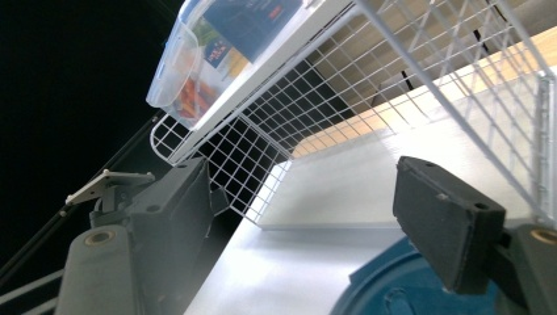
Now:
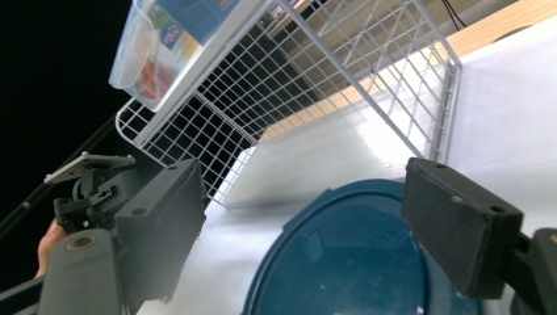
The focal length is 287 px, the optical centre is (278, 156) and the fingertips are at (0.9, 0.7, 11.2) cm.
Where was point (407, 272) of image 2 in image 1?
out of view
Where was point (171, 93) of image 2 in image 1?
[214, 114]
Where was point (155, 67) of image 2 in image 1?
[197, 86]
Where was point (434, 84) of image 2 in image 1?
[524, 99]
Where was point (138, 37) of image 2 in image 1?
[181, 54]
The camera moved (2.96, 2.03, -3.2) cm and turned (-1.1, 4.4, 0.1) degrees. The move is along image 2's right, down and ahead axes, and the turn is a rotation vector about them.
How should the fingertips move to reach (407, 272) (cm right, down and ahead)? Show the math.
Same point in image 1: out of view, so can't triangulate
Depth by eye ~ 12.3 cm
Right of the camera = (x - centre x) * depth / focal length = (407 - 278) * 12.3 / 287 = 5.5 cm
Down from the camera = (y - centre y) * depth / focal length = (272 - 156) * 12.3 / 287 = 5.0 cm
Offset = (right, down, depth) - fingertips = (5.5, 5.0, 12.3) - (0.9, 0.7, 11.2) = (4.6, 4.3, 1.1) cm
Is that point where the fingertips would close? no
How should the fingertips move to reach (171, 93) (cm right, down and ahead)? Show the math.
Same point in image 1: (214, 114)
Lens distortion: small
Corrected for the turn = (214, 114) rotated by (1.1, -4.4, -0.1) degrees = (190, 108)
Parallax in x = 190 - 171 = 19 px
Pixels from centre = 190 - 278 = -88 px
Depth = (focal length * move right - pixels from centre * move ahead) / parallax = (287 * 2.96 - (-88) * (-3.2)) / 19 = (849.52 - 281.6) / 19 = 567.92 / 19 = 29.9 cm
Right of the camera = (x - centre x) * depth / focal length = (171 - 278) * 29.9 / 287 = -11.1 cm
Down from the camera = (y - centre y) * depth / focal length = (93 - 156) * 29.9 / 287 = -6.6 cm
Offset = (right, down, depth) - fingertips = (-11.1, -6.6, 29.9) - (0.9, 0.7, 11.2) = (-12.0, -7.3, 18.7) cm
Is that point where the fingertips would close? no
